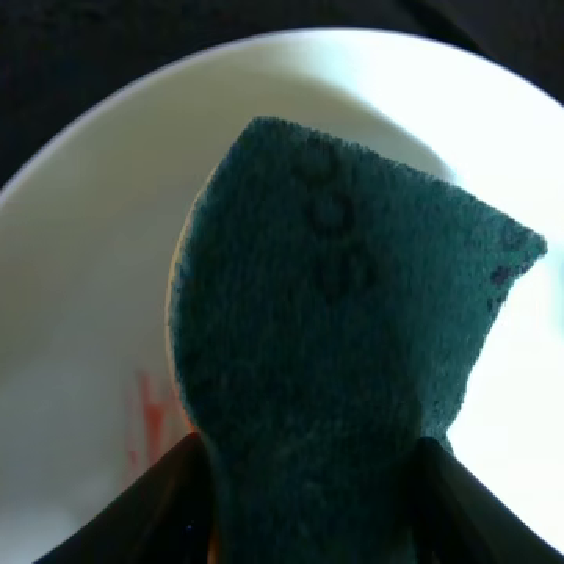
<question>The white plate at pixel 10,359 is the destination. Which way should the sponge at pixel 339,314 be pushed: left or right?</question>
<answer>Left</answer>
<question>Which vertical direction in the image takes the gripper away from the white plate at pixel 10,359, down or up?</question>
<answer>Down</answer>
